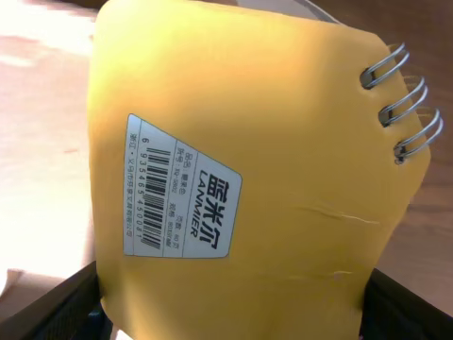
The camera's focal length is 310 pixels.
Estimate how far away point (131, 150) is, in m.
0.07
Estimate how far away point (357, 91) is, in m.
0.06
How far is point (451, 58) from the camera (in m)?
0.25
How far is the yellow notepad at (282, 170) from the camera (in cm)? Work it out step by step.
Actual span ~ 7.5 cm
Edges: (91, 170), (425, 170)
Span in pixels = 425 - 91 = 334 px
Depth = focal length * actual span / span in pixels = 310 * 7.5 / 334 = 7.0 cm
